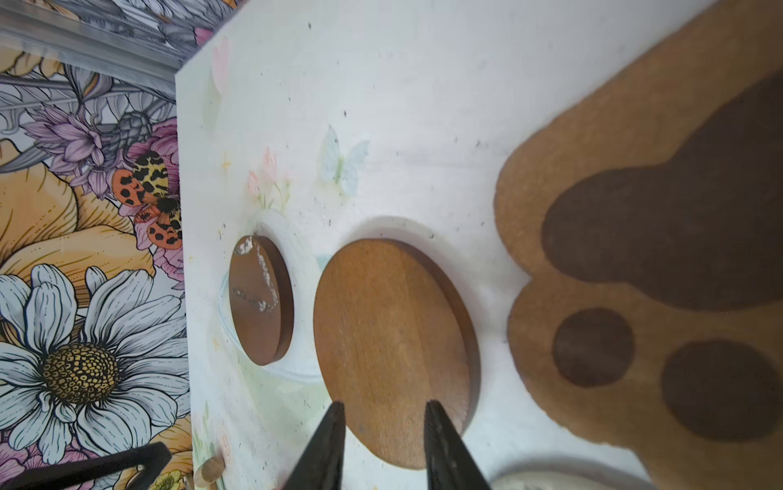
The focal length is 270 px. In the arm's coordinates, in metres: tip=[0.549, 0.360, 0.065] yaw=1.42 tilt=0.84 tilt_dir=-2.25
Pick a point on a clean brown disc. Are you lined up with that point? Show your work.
Clean brown disc: at (395, 335)
Going straight down, the gripper lands at: (435, 378)
Error right in the picture ~ -0.023 m
Error up in the picture ~ 0.012 m
Picture right, in the arm's axes = (cos(yaw), sin(yaw)) = (cos(1.42), sin(1.42)) = (0.150, 0.989)
Picture up, in the arm's axes = (-sin(yaw), cos(yaw)) = (-0.989, 0.150)
Move = error right * picture right + error up * picture up = -0.023 * (0.150, 0.989) + 0.012 * (-0.989, 0.150) = (-0.015, -0.021) m
Target = tip + move = (0.549, 0.360) + (-0.015, -0.021) = (0.534, 0.339) m
Length of the move = sqrt((-0.015)**2 + (-0.021)**2) = 0.026 m
Lined up (within 0.02 m)? 0.026 >= 0.02, so no
